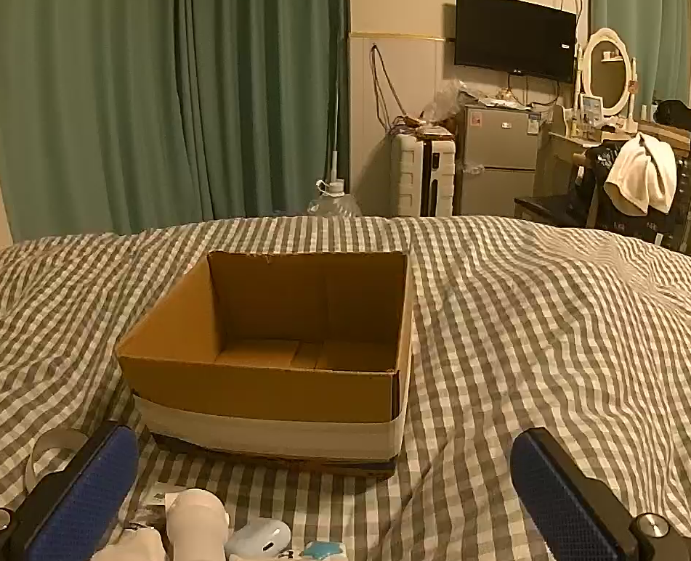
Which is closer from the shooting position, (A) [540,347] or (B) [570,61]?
(A) [540,347]

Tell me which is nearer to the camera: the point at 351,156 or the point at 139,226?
the point at 139,226

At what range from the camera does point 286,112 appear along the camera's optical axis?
2363 millimetres

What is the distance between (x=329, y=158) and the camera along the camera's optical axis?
8.239ft

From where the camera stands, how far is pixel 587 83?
2.182 metres

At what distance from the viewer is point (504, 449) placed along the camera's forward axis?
11.45 inches

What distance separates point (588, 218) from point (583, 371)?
1405mm

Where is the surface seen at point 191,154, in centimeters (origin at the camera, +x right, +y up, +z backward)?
(-86.4, 72.2, -236.4)

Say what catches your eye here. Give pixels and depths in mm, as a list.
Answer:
- open brown cardboard box (284, 382): 295 mm

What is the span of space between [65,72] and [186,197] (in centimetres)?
127.9

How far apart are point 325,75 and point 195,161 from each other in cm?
88.0

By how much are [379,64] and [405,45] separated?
0.184 metres

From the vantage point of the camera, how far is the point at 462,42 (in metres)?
2.140

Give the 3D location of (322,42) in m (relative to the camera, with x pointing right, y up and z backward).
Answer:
(-0.113, 1.322, -2.235)

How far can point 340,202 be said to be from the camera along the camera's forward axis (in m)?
1.950

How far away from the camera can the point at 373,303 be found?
465mm

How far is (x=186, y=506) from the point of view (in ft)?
0.863

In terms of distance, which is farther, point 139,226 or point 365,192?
point 365,192
